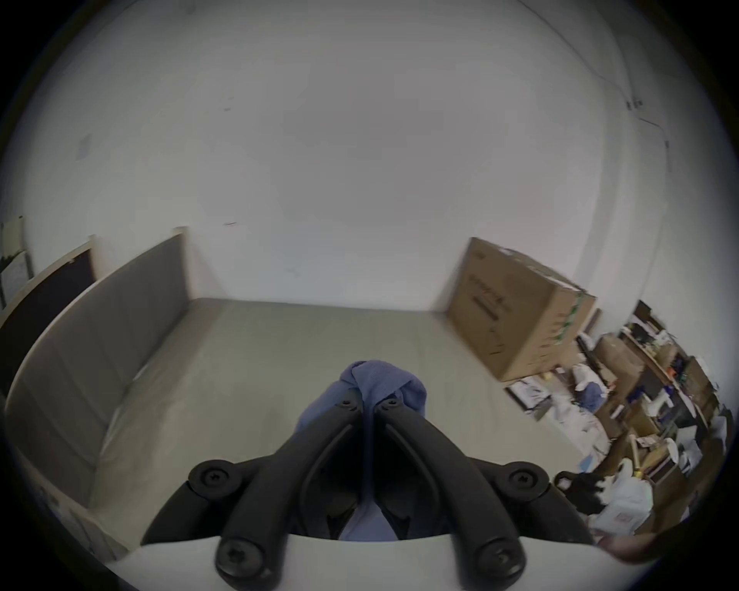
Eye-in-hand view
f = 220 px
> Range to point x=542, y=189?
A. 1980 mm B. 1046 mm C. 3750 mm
B
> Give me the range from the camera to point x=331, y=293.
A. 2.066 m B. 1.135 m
B
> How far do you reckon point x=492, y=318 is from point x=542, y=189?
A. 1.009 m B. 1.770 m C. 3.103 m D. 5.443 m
A
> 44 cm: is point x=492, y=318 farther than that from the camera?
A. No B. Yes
B
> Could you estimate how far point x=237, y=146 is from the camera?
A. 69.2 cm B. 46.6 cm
A
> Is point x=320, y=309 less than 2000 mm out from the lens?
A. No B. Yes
B
